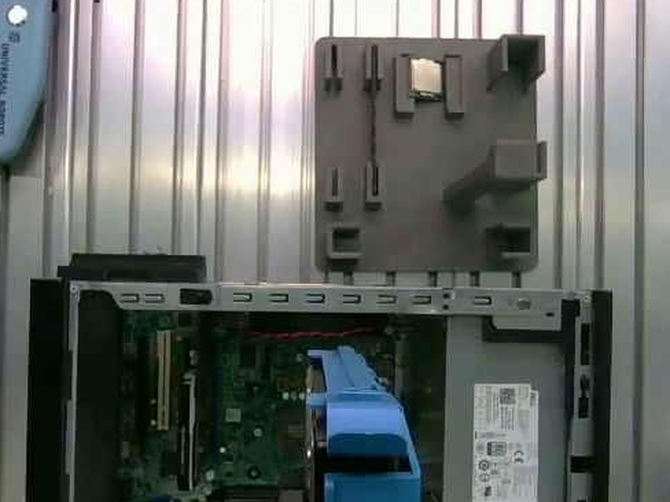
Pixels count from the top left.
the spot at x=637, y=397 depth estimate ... 0.52m
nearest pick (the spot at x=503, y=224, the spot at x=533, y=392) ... the spot at x=533, y=392
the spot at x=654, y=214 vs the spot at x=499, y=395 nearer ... the spot at x=499, y=395
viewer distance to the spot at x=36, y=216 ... 0.50m
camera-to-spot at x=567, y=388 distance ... 0.35m
